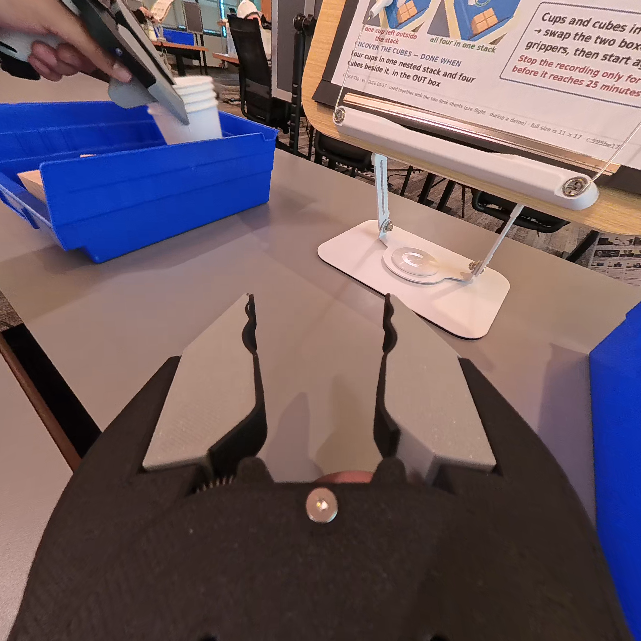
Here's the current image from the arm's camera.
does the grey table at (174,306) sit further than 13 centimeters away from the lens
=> Yes
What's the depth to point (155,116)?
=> Approx. 34.8 centimeters
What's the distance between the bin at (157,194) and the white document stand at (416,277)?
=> Approx. 31.3 centimeters
